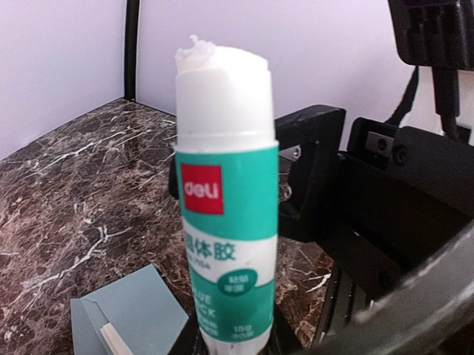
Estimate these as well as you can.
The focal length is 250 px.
Does a band rising from the image's bottom edge touch the small white cap at pixel x=224, y=101 before it touches the envelope?

no

Hooking the envelope and towing it rightward across the picture would take it which way, away from the centre or toward the centre?

toward the centre

If I put my fingers on the left side of the small white cap at pixel x=224, y=101, from the camera's view, are they between the small white cap at pixel x=224, y=101 and the envelope?

yes

Which is safer from a crop that removes the bottom part of the photo, the small white cap at pixel x=224, y=101 or the envelope?

the small white cap

Would a stick that only spans the distance from the camera to the small white cap at pixel x=224, y=101 be long enough to touch the envelope from the camera?

no

In the OpenGL convention, where the camera looks down the negative z axis, which object has a z value nearer to zero, the envelope or the small white cap at pixel x=224, y=101?

the small white cap

